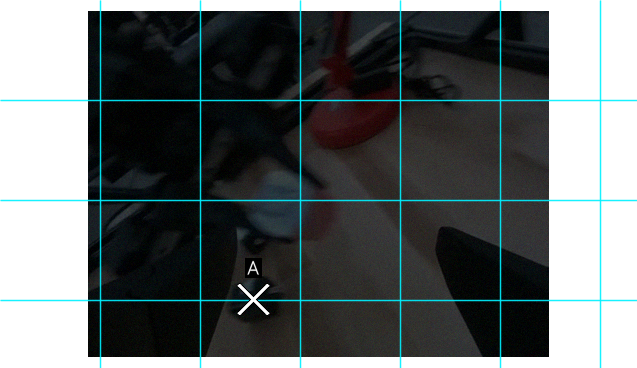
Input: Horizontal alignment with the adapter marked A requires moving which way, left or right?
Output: Left.
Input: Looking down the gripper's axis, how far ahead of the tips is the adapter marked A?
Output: 13.9 cm.
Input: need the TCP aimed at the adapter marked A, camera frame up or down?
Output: Down.
